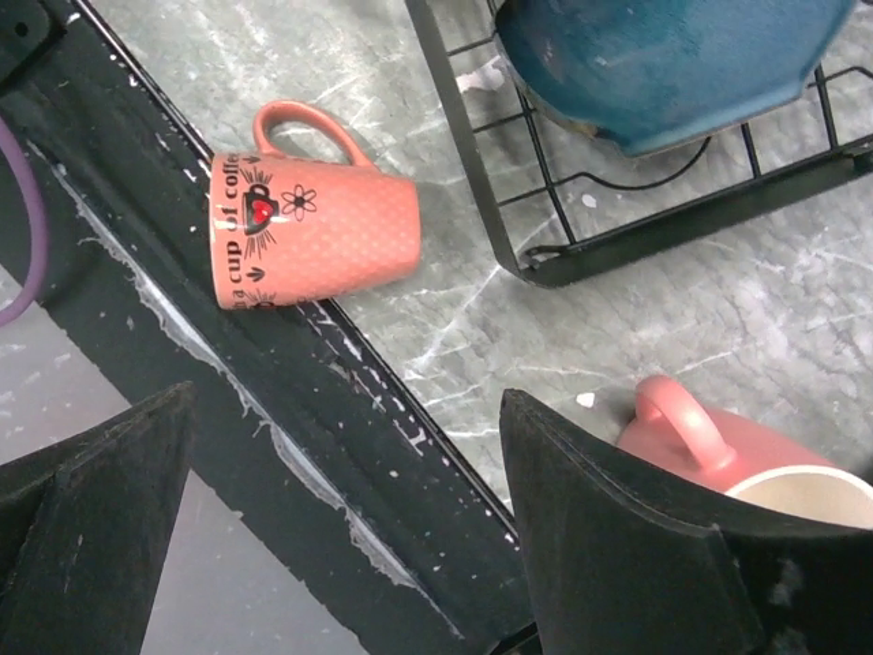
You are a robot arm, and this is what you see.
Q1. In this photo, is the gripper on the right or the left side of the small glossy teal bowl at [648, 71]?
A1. Left

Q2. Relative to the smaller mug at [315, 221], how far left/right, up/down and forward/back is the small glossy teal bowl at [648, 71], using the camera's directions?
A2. Right 0.109 m, up 0.037 m and back 0.060 m

